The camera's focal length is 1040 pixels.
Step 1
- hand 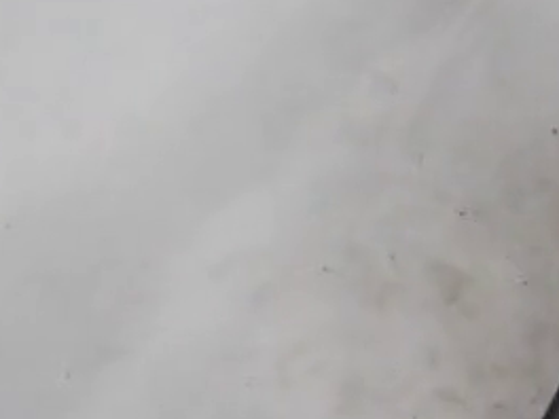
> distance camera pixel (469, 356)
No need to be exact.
329mm
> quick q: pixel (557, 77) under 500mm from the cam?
Yep
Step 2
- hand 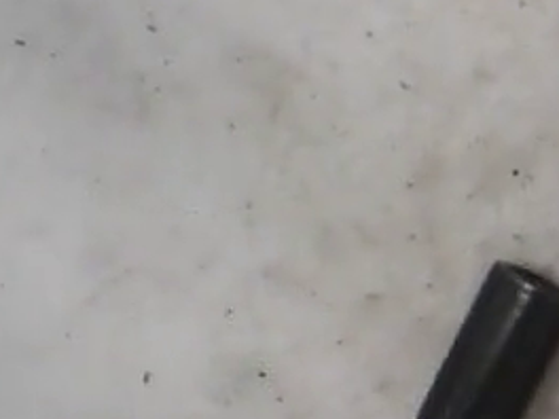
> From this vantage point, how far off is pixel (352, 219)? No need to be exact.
202mm
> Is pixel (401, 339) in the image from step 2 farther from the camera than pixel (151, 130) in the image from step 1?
Nope
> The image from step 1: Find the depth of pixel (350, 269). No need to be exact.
369mm
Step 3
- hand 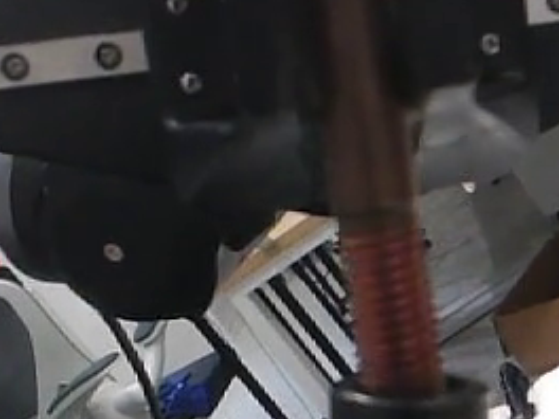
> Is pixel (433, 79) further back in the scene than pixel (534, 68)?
Nope
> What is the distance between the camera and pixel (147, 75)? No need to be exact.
178mm
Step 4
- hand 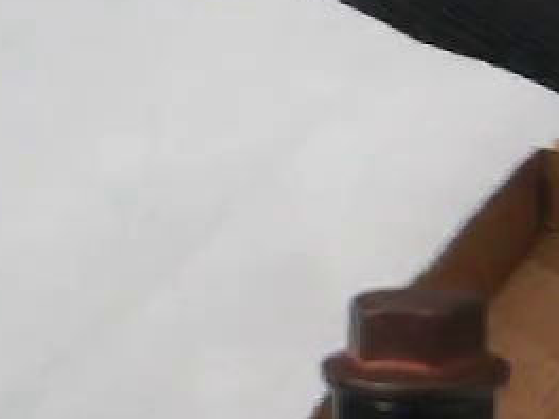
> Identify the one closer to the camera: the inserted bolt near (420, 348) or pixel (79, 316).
The inserted bolt near (420, 348)
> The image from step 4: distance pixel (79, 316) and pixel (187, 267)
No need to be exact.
41mm
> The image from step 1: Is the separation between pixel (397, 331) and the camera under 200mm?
Nope
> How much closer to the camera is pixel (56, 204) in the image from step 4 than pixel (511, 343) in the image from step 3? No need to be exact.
1631mm
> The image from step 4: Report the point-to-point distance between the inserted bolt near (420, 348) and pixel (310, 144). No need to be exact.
293mm
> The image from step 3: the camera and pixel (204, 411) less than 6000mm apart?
Yep
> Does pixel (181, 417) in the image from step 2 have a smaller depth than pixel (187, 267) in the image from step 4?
Yep
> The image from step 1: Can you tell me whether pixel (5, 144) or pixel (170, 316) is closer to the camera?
Pixel (170, 316)
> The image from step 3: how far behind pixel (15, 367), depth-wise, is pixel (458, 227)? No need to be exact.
1295mm
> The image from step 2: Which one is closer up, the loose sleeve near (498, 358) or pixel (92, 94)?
The loose sleeve near (498, 358)
